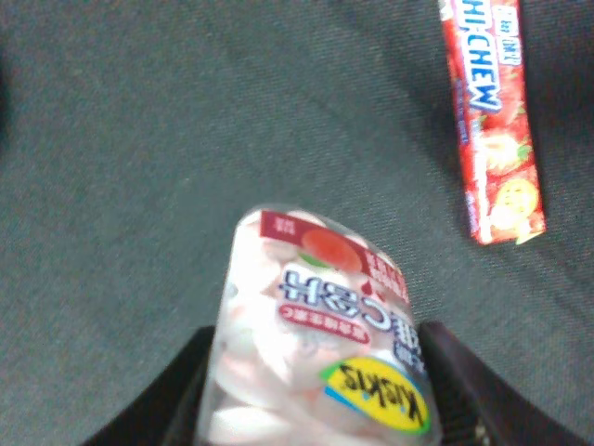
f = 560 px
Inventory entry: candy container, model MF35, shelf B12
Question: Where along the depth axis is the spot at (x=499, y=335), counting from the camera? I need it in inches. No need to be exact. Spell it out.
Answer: twelve inches

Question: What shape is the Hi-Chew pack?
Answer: A long, narrow stick

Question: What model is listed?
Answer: MF35

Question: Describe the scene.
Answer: A clear plastic container of pale candies with a red, white and yellow label is at the bottom of the view, between the dark gripper fingers. A red Hi-Chew candy pack lies at the upper right. Both are seen against a dark, fabric-like surface.

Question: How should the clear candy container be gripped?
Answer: Gently by its sides, without squeezing hard

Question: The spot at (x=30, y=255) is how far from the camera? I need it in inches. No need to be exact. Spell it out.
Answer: twelve inches

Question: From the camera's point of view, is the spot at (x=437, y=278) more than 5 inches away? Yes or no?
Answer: yes

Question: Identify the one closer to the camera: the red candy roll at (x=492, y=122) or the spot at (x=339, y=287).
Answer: the spot at (x=339, y=287)

